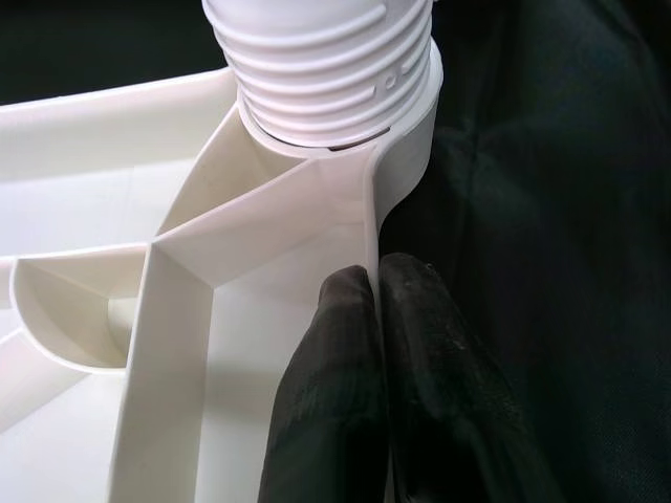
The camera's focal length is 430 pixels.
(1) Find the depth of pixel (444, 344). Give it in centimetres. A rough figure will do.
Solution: Around 6 centimetres.
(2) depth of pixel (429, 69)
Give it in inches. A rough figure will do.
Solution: 5 inches.
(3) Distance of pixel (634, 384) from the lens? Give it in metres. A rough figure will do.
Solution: Close to 0.12 metres.
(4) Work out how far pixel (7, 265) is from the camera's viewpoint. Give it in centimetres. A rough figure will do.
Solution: 15 centimetres or so.
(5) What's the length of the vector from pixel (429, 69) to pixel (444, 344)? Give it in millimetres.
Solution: Somewhere around 89 millimetres.
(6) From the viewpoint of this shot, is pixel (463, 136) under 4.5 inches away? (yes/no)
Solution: No
